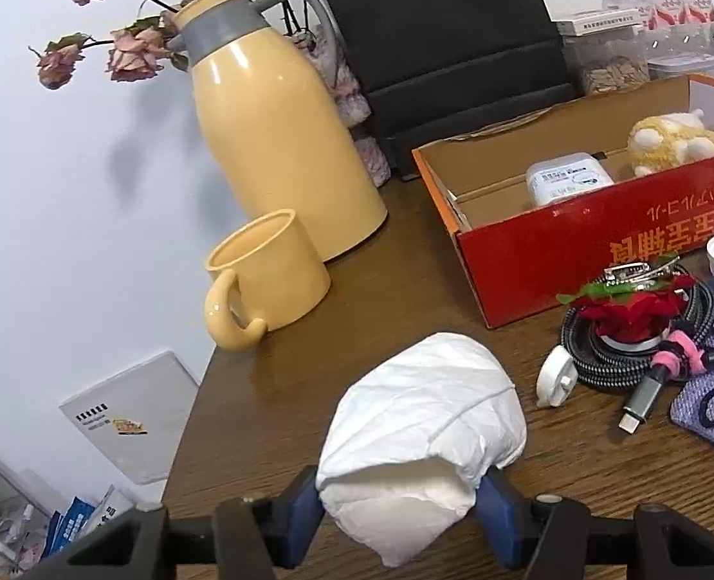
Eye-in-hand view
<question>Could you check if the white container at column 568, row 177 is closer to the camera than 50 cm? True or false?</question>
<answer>True</answer>
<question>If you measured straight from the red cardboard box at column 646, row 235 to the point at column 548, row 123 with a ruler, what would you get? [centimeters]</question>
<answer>23.0</answer>
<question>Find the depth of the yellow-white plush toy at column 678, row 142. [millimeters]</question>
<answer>315</answer>
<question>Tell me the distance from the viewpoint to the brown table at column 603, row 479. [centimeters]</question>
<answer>17.8</answer>
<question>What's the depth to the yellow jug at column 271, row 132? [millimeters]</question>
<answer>443</answer>
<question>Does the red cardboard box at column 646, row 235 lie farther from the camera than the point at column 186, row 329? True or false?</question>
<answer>False</answer>
